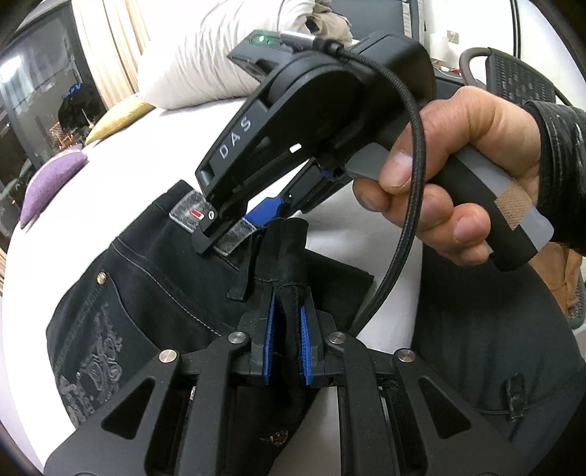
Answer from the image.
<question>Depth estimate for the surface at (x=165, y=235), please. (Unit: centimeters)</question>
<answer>22.1 centimeters.</answer>
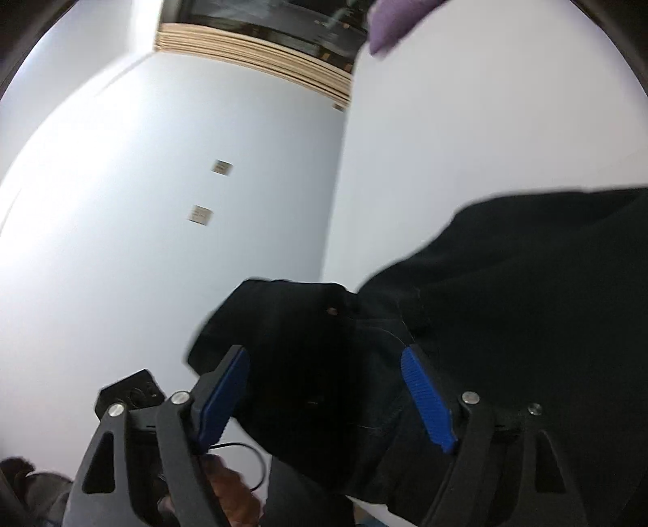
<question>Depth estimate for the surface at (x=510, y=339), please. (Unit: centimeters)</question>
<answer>12.4 centimeters.</answer>
